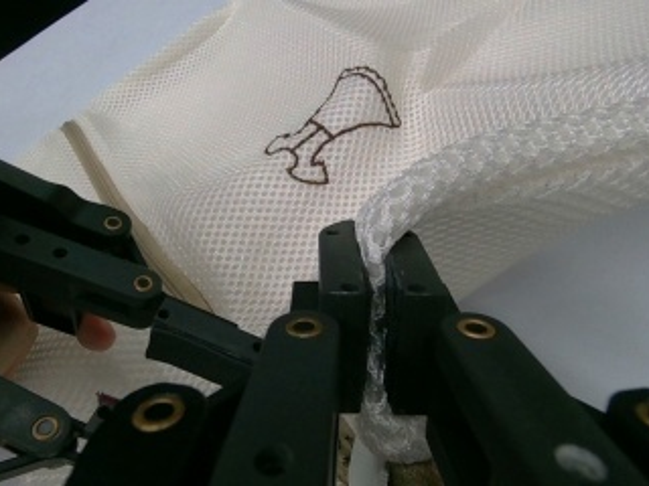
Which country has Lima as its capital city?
Lima is the capital city of Peru.
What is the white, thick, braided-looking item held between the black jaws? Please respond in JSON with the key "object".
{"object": "woven strap or cord"}
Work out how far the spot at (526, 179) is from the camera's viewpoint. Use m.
0.115
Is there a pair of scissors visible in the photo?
No, there is no pair of scissors visible in the photo.
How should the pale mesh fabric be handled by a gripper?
It should be gripped gently but securely and moved slowly, so that the mesh is neither snagged nor torn.
